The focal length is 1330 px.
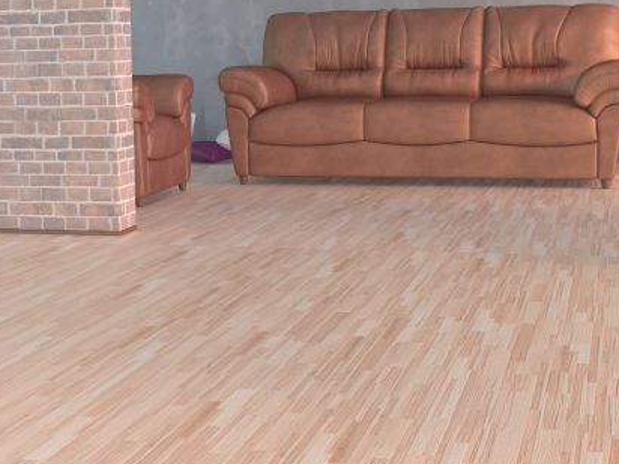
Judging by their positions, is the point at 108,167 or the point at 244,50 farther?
the point at 244,50

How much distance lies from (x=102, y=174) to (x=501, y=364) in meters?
2.59

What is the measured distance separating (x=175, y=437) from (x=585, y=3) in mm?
5533

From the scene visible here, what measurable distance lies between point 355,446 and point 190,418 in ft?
1.30

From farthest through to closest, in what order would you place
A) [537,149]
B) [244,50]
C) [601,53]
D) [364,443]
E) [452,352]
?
[244,50] > [601,53] > [537,149] > [452,352] > [364,443]

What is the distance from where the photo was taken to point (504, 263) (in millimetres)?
4760

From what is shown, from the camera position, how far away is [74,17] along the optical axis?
5420 mm

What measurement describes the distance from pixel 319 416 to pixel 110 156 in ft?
9.24

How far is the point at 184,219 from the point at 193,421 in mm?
3178

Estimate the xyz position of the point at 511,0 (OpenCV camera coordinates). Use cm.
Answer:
(129, -148, 860)

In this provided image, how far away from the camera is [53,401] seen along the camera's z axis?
299 cm

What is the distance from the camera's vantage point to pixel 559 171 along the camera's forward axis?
6.97 m

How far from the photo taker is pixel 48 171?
554cm

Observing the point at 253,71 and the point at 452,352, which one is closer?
the point at 452,352

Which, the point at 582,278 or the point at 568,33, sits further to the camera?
the point at 568,33

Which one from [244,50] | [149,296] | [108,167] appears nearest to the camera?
[149,296]

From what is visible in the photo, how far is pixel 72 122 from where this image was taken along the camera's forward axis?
18.0ft

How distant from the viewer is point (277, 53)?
26.0 ft

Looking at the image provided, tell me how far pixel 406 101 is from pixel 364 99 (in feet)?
1.18

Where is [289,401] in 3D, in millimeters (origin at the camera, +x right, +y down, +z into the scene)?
(-47, 376, 2996)

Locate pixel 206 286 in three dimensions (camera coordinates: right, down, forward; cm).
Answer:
(-34, 18, 438)

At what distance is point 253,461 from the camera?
8.46 feet

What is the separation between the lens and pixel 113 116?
5.44 meters
